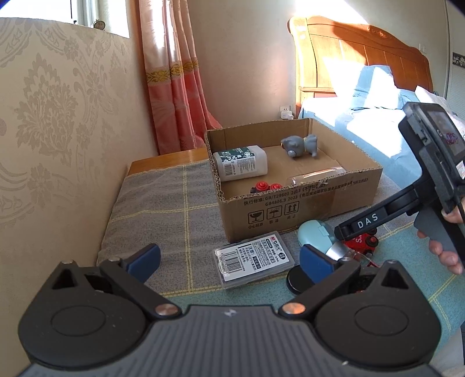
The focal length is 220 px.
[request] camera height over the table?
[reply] 9.3 inches
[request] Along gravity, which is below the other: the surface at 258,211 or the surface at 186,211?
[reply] the surface at 186,211
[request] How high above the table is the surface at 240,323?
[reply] 6.8 inches
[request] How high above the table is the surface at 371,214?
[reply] 4.3 inches
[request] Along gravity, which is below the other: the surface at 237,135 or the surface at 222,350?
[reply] the surface at 237,135
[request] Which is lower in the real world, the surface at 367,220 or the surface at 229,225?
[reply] the surface at 229,225
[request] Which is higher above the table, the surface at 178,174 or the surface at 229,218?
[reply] the surface at 229,218
